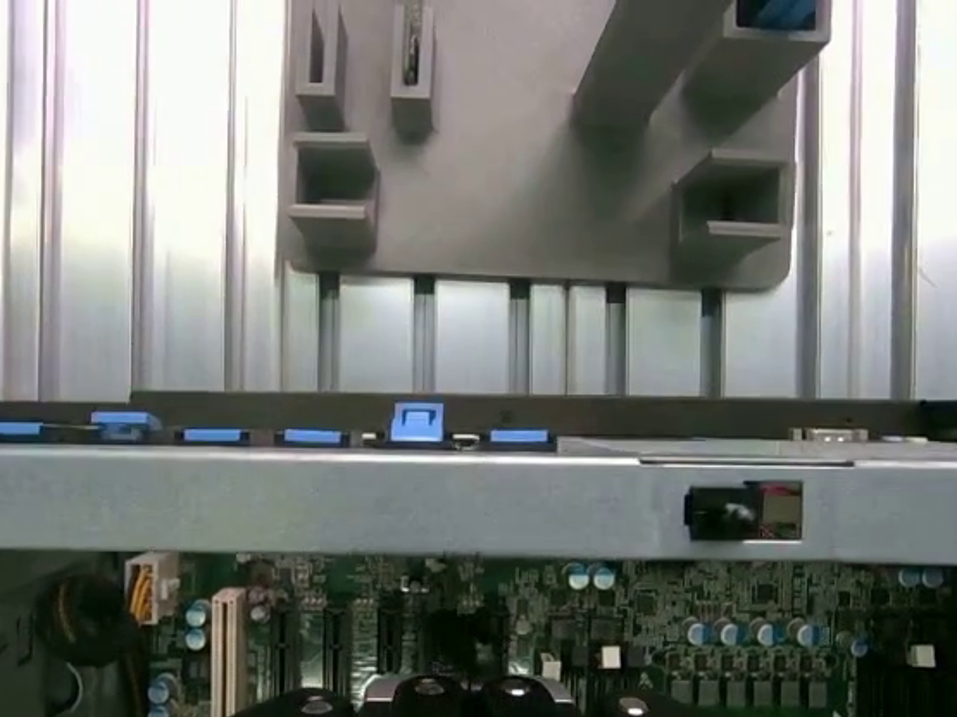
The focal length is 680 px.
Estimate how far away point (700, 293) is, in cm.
28.2
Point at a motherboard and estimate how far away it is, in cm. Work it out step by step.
Pixel: (761, 645)
Edge pixels: (149, 646), (856, 664)
Size in the image = sqrt((856 - 149)**2 + (664 - 646)**2) = 707 px
Actual size ~ 27.4 cm
Depth = focal length * actual size / size in the image = 680 * 27.4 / 707 = 26.4 cm
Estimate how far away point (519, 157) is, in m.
0.279
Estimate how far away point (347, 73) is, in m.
0.273
